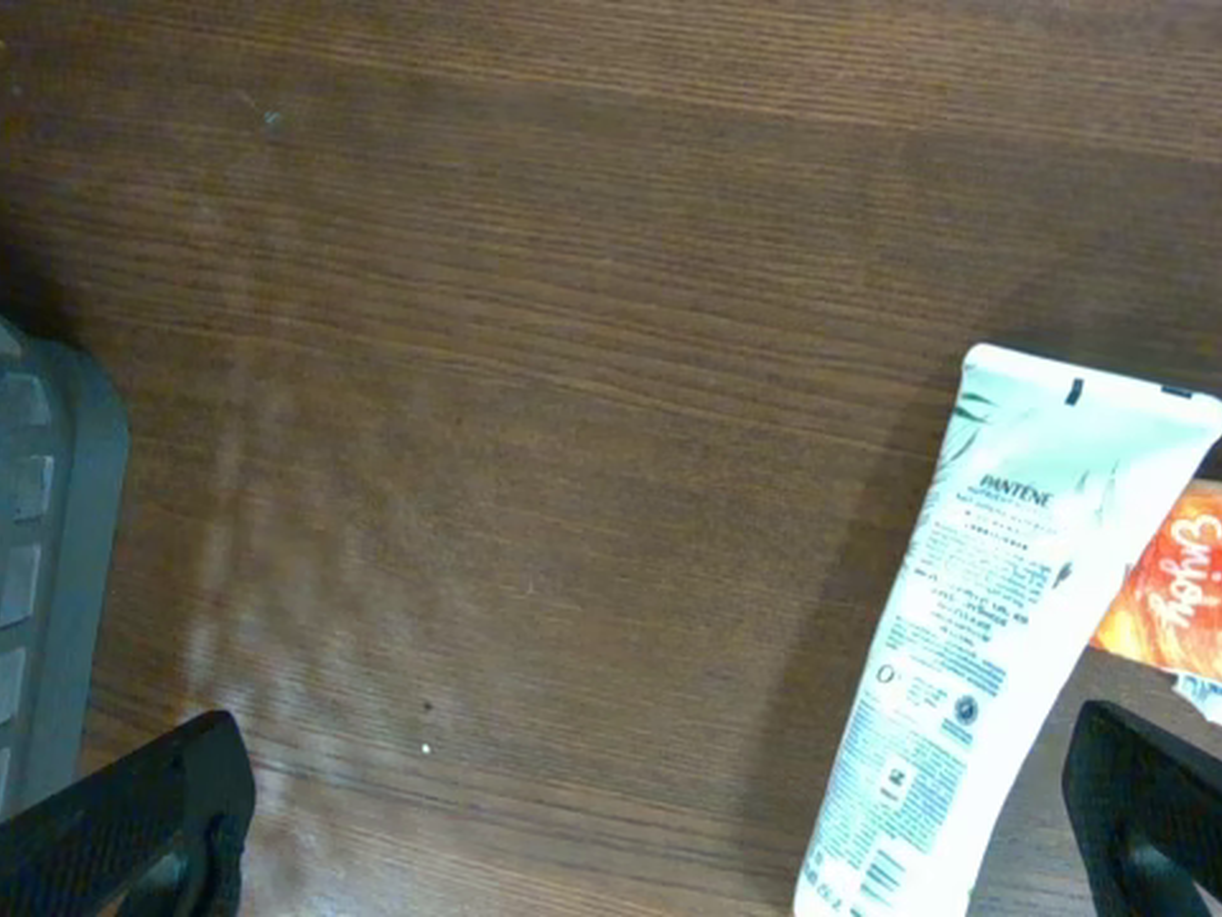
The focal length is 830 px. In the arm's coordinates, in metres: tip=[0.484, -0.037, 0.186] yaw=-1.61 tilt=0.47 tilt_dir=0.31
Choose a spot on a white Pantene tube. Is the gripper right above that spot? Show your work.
White Pantene tube: pixel (1078, 444)
Where the gripper would land: (758, 549)
Error right in the picture ~ 0.092 m
Error up in the picture ~ 0.037 m
Picture right, in the arm's axes = (cos(yaw), sin(yaw)) = (cos(-1.61), sin(-1.61)) = (-0.039, -0.999)
Picture up, in the arm's axes = (-sin(yaw), cos(yaw)) = (0.999, -0.039)
Move = error right * picture right + error up * picture up = 0.092 * (-0.039, -0.999) + 0.037 * (0.999, -0.039) = (0.033, -0.093) m
Target = tip + move = (0.484, -0.037) + (0.033, -0.093) = (0.517, -0.130) m
Length of the move = sqrt(0.033**2 + (-0.093)**2) = 0.099 m
Lined up (within 0.02 m)? 0.099 >= 0.02, so no
